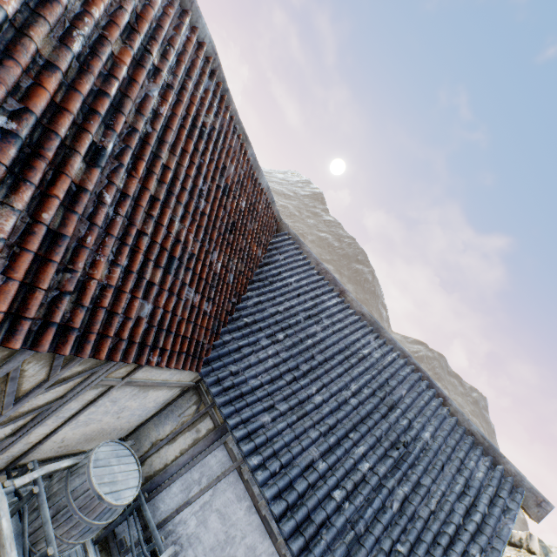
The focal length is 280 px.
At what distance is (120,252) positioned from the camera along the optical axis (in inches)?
108

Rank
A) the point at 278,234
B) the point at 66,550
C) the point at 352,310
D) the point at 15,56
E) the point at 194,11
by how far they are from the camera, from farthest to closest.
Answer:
the point at 278,234 → the point at 352,310 → the point at 66,550 → the point at 194,11 → the point at 15,56

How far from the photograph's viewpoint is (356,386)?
5.07 meters

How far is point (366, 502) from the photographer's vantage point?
12.8 ft

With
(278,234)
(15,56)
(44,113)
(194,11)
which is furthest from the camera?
(278,234)

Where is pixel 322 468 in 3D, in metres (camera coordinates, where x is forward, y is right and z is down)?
(3.96, 0.62, 2.70)

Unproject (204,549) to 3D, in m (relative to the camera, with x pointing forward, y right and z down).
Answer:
(4.24, -1.13, 4.13)

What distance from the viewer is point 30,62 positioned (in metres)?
1.95

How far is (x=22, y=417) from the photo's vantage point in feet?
9.23

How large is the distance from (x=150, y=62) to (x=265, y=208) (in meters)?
3.99

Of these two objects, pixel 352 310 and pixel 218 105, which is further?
pixel 352 310

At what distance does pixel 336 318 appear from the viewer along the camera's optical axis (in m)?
6.09

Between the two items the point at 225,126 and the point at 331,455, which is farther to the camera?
the point at 225,126

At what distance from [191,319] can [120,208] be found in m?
1.83

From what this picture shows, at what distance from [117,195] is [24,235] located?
3.03 ft

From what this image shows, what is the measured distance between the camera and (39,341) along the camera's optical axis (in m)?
2.09

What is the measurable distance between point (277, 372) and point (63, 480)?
3.24 metres

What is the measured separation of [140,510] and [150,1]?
7.03 metres

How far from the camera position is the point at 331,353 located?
17.7 ft

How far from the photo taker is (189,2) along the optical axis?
3.44 m

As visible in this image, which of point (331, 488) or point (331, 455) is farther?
point (331, 455)

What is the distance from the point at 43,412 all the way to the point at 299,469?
3.18 meters

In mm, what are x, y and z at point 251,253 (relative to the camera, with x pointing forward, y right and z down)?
(6113, -583, -544)
